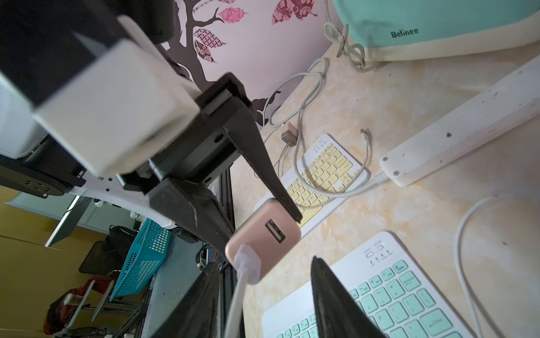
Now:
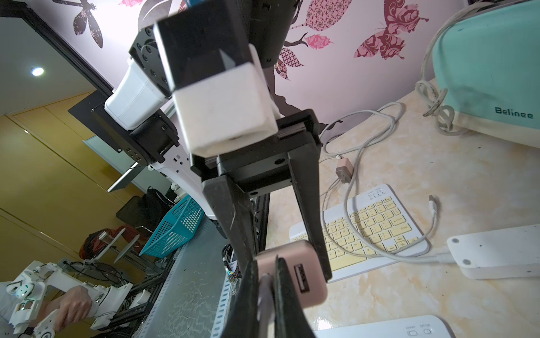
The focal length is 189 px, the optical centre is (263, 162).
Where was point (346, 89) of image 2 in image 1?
[274, 58]
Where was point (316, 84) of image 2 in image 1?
[243, 59]
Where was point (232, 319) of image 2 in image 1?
on the gripper
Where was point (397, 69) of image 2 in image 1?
[314, 27]
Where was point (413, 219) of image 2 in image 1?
[352, 155]
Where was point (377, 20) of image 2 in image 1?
out of view
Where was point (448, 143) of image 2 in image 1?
[367, 79]
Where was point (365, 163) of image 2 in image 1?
[306, 122]
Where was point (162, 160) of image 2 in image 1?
[82, 182]
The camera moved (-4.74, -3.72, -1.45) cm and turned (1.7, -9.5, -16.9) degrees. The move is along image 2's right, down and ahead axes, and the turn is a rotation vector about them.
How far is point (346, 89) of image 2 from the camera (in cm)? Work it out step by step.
Match in image 1: (274, 58)
Lens distortion: small, but non-square pixels can throw off triangulation
Depth: about 62.6 cm
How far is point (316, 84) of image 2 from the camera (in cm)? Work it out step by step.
Match in image 1: (243, 59)
Lens distortion: small, but non-square pixels can throw off triangulation
Depth: about 62.9 cm
